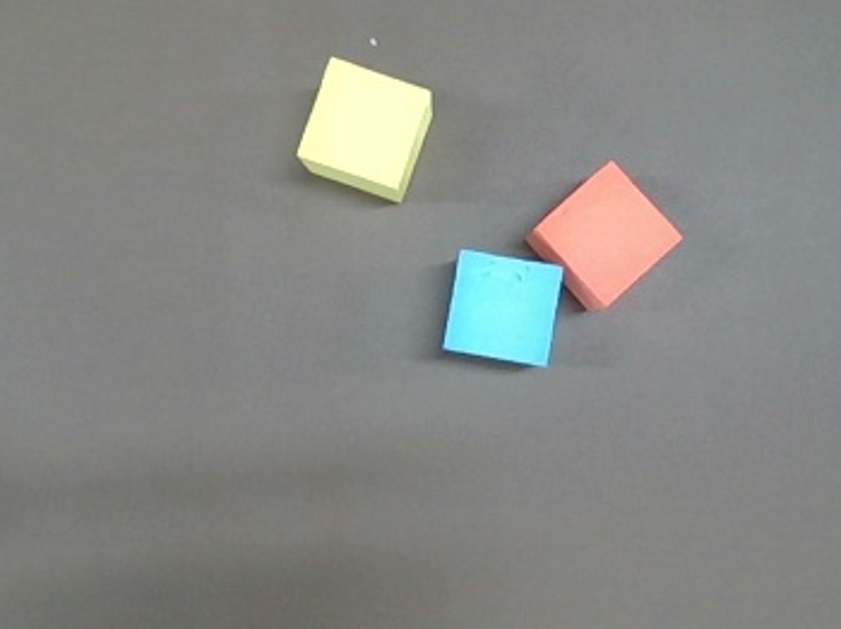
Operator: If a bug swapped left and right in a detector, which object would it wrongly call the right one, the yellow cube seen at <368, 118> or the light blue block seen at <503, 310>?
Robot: the yellow cube
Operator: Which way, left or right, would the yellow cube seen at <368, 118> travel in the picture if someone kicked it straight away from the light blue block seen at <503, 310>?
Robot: left
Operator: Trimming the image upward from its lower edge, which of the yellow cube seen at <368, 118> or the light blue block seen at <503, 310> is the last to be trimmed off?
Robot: the yellow cube
